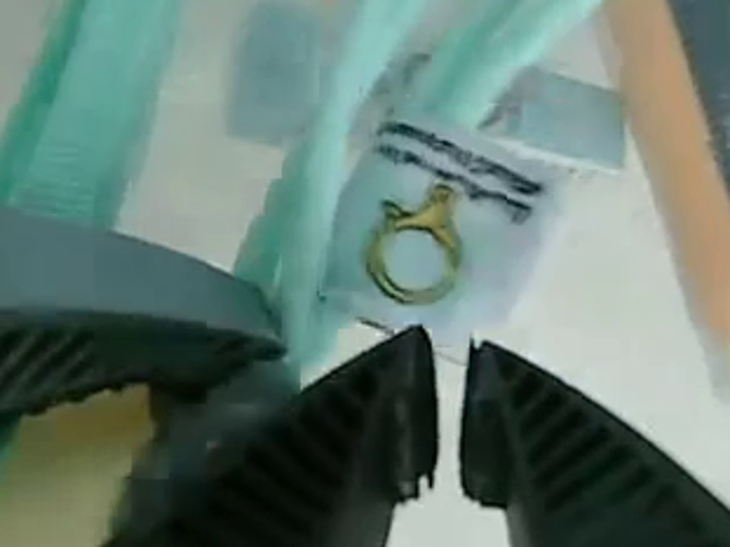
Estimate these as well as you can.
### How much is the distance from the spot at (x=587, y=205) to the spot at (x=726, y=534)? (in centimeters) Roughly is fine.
Close to 14 cm.

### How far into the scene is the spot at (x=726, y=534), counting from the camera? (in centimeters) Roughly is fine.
It's about 10 cm away.

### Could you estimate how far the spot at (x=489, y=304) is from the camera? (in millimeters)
Maybe 136 mm.

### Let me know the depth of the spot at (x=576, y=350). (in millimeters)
Maybe 244 mm.

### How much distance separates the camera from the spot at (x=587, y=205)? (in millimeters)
It's about 232 mm away.

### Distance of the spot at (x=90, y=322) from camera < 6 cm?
nope

